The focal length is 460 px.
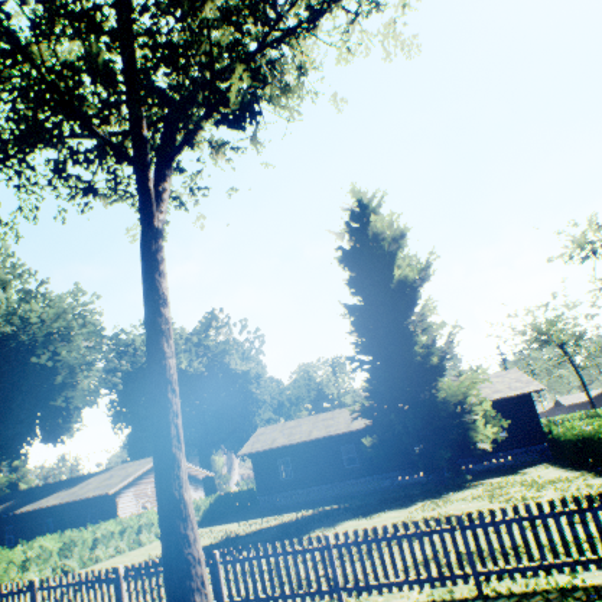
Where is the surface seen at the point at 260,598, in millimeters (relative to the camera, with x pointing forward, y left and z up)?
(8743, 830, -6143)

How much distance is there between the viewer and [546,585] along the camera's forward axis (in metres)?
7.89

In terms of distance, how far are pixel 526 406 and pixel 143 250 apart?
2936cm

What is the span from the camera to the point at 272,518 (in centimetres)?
2675

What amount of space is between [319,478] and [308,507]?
3.36 metres

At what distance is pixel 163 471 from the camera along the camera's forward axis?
805 cm

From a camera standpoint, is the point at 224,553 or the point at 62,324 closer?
the point at 224,553

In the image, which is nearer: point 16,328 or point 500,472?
point 16,328

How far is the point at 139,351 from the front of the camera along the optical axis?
48581mm

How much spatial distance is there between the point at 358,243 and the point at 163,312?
79.5 ft

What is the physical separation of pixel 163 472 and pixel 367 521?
13484mm

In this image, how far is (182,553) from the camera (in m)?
7.52

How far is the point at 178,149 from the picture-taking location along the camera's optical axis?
1163cm

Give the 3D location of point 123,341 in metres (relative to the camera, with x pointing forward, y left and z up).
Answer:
(57.20, 22.98, -5.43)

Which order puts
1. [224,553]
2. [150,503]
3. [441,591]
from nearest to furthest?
[441,591] < [224,553] < [150,503]

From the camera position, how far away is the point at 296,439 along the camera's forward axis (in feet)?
110

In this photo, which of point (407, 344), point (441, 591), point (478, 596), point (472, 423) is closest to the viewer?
point (478, 596)

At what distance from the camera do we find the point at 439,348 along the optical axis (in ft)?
99.4

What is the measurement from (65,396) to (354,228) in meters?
23.2

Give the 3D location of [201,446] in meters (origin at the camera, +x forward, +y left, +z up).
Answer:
(53.19, 12.16, -17.86)

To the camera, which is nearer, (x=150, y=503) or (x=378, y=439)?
(x=378, y=439)

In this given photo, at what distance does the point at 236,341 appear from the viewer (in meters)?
55.1

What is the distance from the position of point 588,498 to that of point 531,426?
25538 mm
